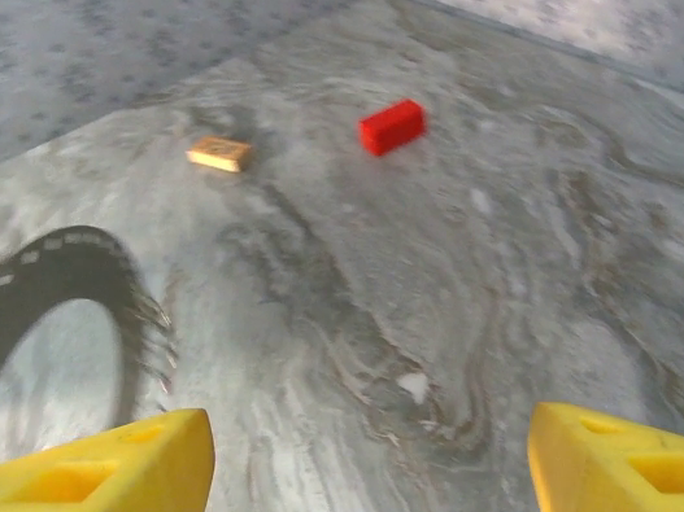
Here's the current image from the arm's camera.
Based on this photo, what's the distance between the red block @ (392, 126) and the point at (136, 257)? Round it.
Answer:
0.26 metres
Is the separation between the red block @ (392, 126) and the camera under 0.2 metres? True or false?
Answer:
False
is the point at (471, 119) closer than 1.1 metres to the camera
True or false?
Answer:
True
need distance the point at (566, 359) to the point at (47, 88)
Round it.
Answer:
0.64 metres
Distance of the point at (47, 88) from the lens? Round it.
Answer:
0.62 metres
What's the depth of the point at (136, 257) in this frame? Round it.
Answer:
0.45 metres
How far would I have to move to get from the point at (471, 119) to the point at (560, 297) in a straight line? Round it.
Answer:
0.23 metres
